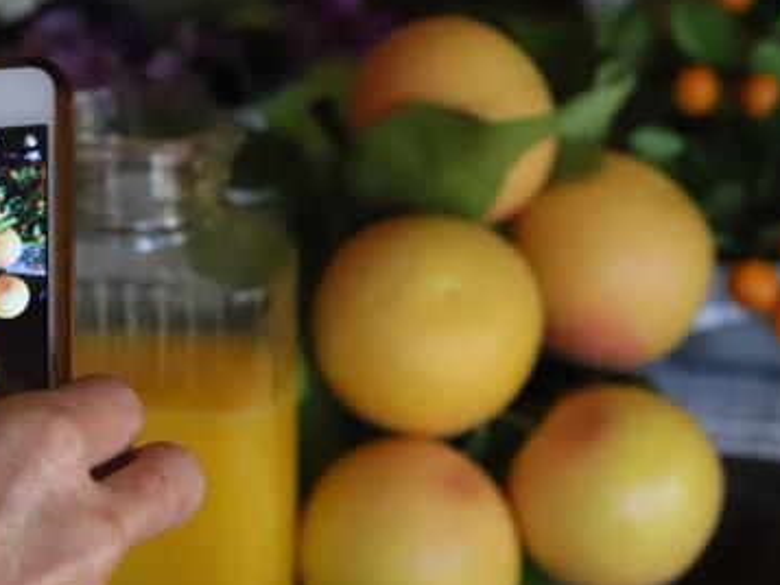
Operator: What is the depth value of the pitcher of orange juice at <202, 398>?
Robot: 962 mm.
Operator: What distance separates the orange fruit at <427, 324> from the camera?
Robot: 954 mm.
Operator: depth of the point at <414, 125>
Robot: 984 mm.
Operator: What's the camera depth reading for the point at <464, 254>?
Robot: 963 mm.
